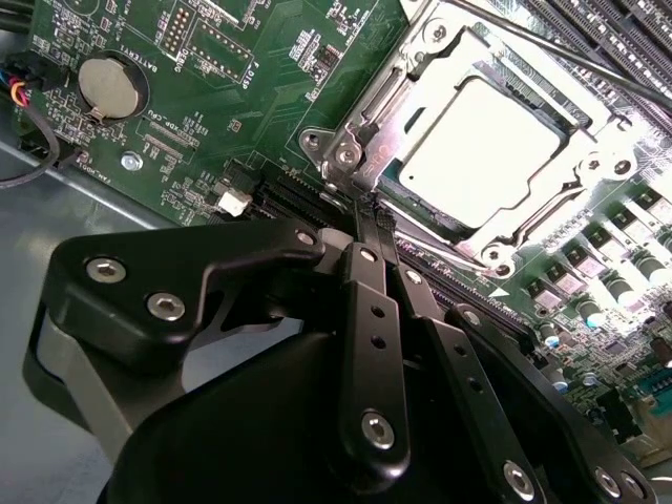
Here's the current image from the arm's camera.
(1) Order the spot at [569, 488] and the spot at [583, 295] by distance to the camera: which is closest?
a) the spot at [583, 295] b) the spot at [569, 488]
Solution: b)
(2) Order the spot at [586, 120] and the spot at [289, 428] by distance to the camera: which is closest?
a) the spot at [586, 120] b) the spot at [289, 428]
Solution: b)
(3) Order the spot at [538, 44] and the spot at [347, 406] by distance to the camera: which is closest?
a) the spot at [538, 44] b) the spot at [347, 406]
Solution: b)
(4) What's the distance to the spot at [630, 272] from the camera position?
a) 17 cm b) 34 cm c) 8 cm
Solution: a)
